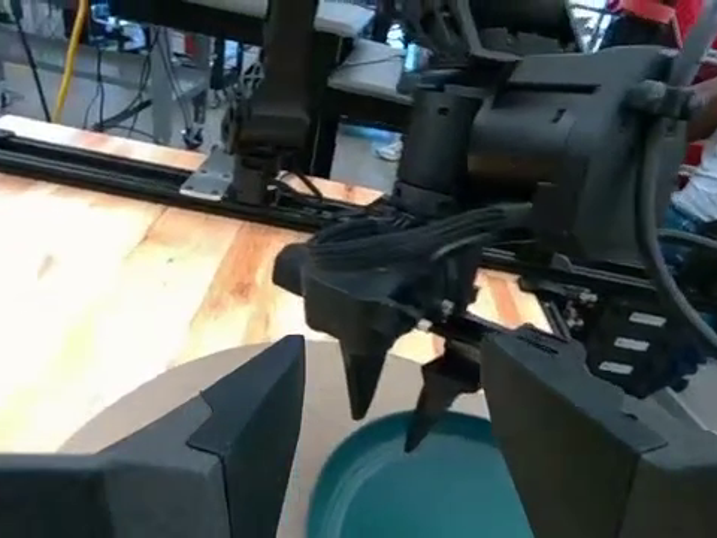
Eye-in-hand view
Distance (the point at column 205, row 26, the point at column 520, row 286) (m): 0.646
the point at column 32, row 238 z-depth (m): 0.476
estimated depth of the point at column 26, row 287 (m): 0.414
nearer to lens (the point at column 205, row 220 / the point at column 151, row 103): point at column 205, row 220
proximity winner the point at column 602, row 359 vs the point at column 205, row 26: point at column 602, row 359
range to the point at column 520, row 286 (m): 0.603
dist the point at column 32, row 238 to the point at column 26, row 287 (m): 0.086
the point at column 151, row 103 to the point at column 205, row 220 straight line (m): 2.358
